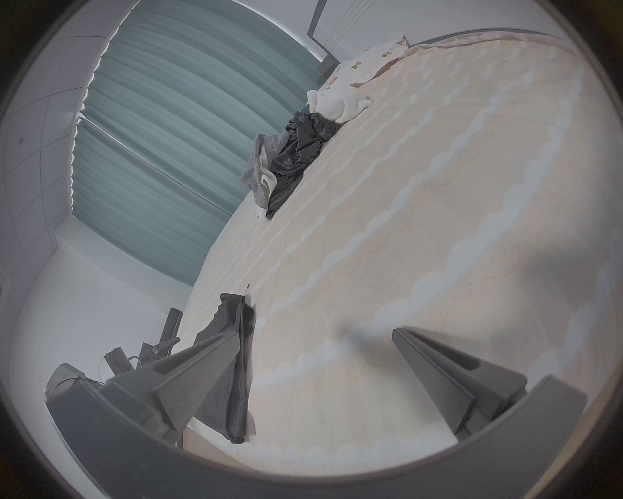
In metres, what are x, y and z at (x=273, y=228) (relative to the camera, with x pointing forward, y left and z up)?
(0.351, 0.079, 0.045)

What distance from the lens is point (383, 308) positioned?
0.10 meters

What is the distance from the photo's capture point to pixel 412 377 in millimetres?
70

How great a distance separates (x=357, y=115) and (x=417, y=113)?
0.23m

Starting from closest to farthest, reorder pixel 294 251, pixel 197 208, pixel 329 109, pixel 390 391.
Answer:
pixel 390 391 → pixel 294 251 → pixel 329 109 → pixel 197 208

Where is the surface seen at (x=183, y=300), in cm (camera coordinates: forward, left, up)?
(217.3, 198.8, -79.5)

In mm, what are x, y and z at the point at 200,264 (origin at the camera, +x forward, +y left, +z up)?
(2139, 1578, -206)

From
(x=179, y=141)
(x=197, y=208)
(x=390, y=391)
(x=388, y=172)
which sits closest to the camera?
(x=390, y=391)

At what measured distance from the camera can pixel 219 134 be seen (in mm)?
1202

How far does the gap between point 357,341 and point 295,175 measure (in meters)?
0.39

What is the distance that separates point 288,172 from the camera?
39.3 cm

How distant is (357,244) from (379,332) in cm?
7.9

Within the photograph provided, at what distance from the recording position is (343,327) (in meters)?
0.12

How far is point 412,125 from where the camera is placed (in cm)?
16.6

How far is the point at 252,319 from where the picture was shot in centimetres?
22.7

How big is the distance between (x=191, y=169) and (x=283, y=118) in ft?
3.31

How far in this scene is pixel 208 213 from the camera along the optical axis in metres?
1.69

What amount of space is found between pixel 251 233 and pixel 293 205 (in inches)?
8.47

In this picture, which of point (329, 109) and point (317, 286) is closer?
point (317, 286)

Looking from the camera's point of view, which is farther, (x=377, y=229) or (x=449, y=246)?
(x=377, y=229)

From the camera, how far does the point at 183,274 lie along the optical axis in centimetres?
218.7

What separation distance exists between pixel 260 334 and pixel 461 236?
229mm

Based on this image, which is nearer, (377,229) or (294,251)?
(377,229)
